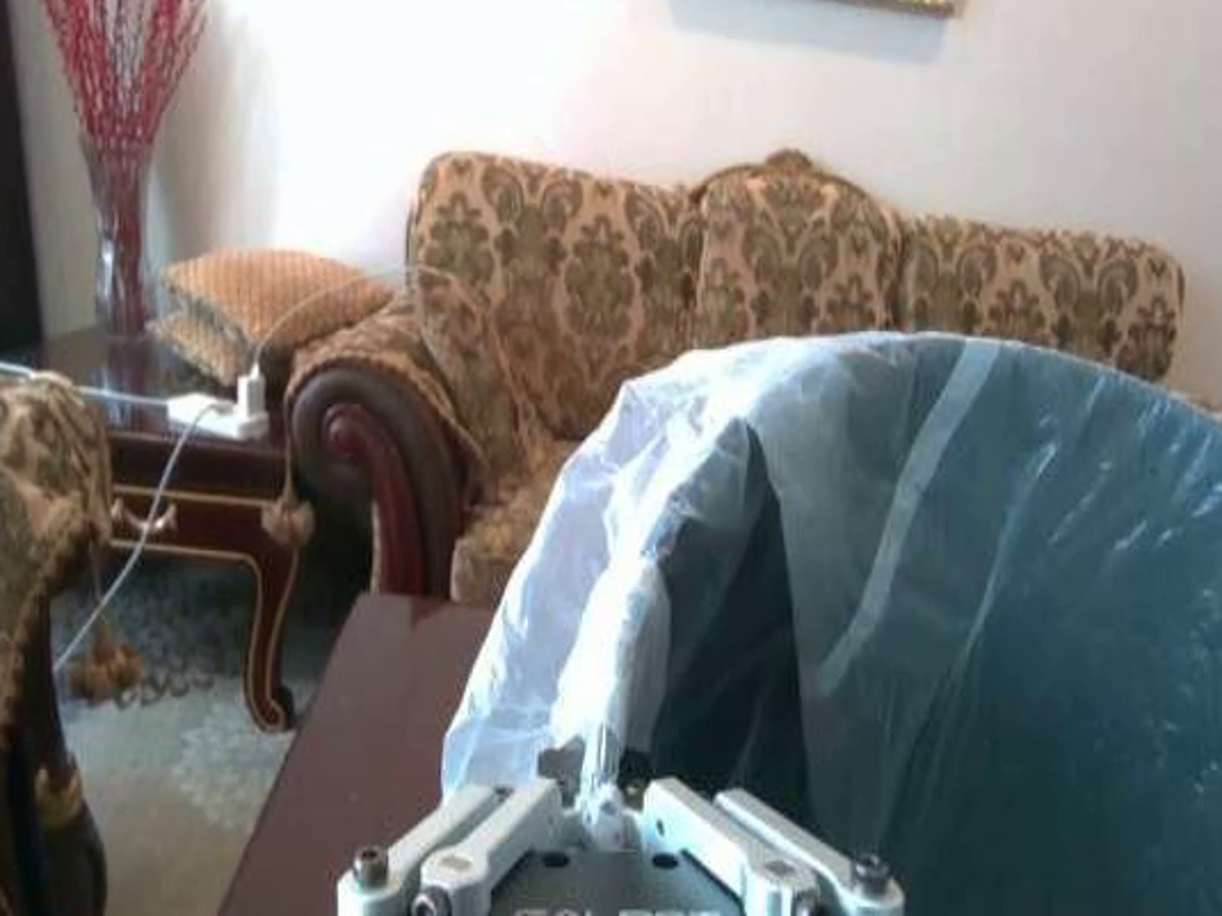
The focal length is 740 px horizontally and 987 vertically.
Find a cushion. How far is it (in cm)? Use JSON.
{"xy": [1090, 295], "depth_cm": 193.4}
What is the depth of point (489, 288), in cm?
188.5
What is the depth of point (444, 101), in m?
2.121
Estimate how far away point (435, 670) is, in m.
0.880
